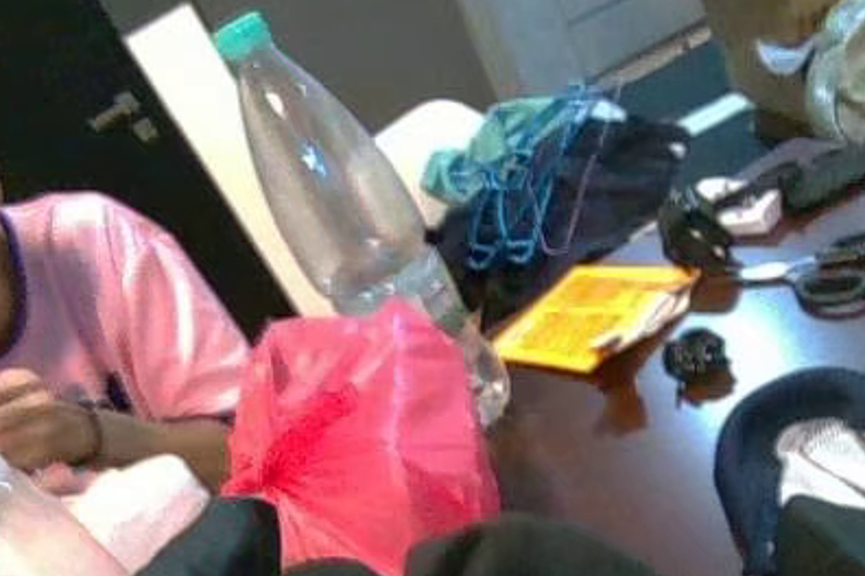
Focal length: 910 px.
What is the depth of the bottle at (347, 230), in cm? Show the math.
True span ≈ 7.4 cm
Opposite edges: (297, 261), (408, 194)
Apparent span = √((408 − 297)² + (261 − 194)²) = 130 px
Distance = focal length × true span ÷ apparent span = 910 × 7.4 ÷ 130 = 51.8 cm
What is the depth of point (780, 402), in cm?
41.0
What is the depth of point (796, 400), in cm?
40.7
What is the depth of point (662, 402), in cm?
51.5
